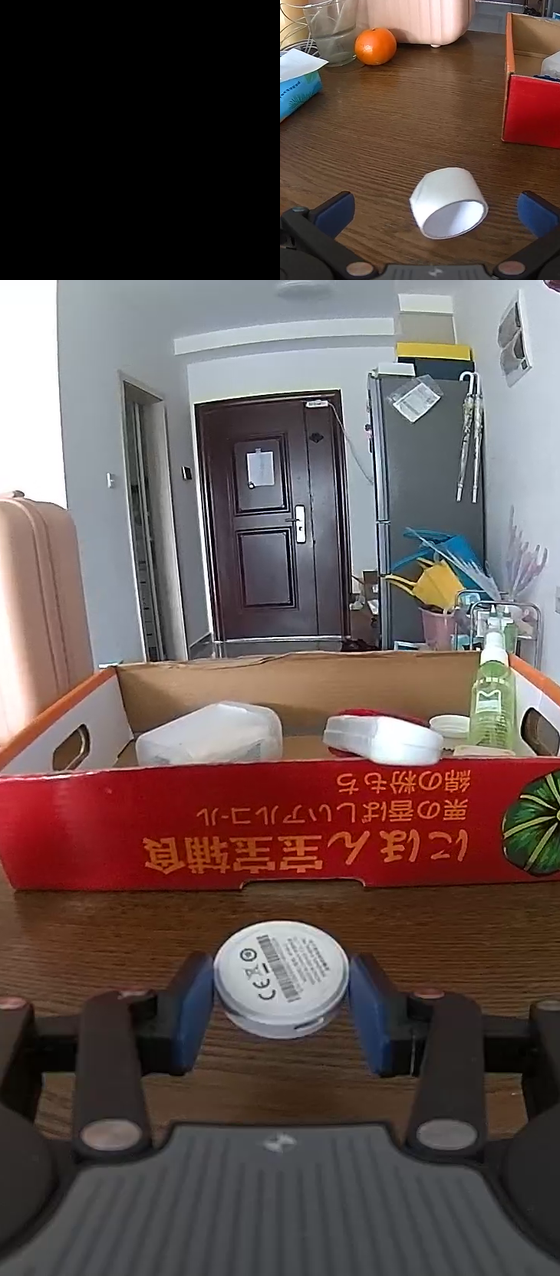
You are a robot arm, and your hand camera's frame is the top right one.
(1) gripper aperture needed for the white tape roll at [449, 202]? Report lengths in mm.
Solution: Somewhere near 42 millimeters.
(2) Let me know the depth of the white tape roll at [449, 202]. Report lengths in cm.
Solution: Roughly 13.8 centimeters from the viewpoint.
